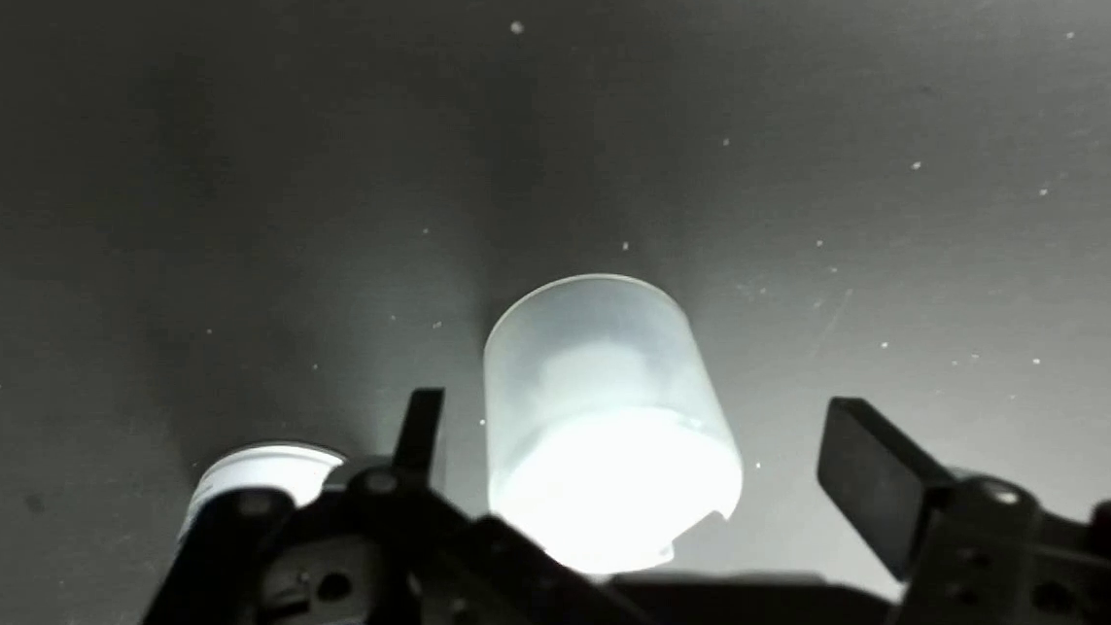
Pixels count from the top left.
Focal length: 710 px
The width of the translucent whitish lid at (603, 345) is 6 cm.
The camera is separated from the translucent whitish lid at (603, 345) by 17 cm.
